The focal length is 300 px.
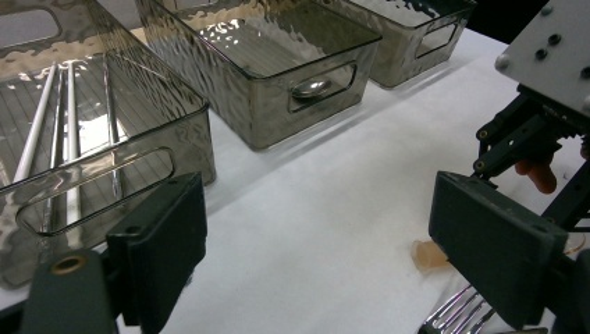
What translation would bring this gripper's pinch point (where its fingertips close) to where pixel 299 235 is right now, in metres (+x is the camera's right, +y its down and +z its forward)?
(-0.006, 0.043, 0.111)

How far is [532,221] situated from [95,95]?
14.44 inches

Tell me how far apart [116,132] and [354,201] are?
0.223 m

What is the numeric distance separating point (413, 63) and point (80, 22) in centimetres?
38.7

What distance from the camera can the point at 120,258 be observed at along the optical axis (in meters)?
0.064

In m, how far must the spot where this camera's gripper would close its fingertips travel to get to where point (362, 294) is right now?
0.119

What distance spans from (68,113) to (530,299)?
35.7 centimetres

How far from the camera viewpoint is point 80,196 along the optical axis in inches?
8.82

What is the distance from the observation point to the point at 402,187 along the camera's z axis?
0.868 feet

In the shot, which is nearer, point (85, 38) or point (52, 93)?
point (52, 93)

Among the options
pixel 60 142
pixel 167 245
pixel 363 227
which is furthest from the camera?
pixel 60 142

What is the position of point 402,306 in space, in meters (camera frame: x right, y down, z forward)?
(0.070, 0.090, 0.195)

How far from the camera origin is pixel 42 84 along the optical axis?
317 mm

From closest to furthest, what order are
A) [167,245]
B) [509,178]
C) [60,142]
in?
1. [167,245]
2. [60,142]
3. [509,178]

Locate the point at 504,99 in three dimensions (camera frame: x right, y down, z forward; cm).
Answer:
(26.4, -8.6, 37.7)

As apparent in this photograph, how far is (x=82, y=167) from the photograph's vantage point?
0.161 meters

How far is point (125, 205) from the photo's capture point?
0.649 ft

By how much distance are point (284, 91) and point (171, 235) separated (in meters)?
0.188

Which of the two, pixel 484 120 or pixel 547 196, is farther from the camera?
pixel 484 120

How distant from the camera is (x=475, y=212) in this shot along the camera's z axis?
2.92 inches

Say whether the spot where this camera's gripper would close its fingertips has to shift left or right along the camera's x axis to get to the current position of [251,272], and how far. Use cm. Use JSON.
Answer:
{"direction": "left", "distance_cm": 3.9}

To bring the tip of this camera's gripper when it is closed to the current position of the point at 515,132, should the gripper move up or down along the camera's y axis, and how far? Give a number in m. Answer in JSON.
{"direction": "up", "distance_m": 0.030}

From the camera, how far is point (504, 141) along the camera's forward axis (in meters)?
0.199

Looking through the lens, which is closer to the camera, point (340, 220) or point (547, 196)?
point (340, 220)

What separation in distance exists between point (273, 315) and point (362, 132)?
0.641ft

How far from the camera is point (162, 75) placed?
0.798ft

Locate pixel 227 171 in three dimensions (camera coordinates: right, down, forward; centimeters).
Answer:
(-5.8, 0.4, 26.0)
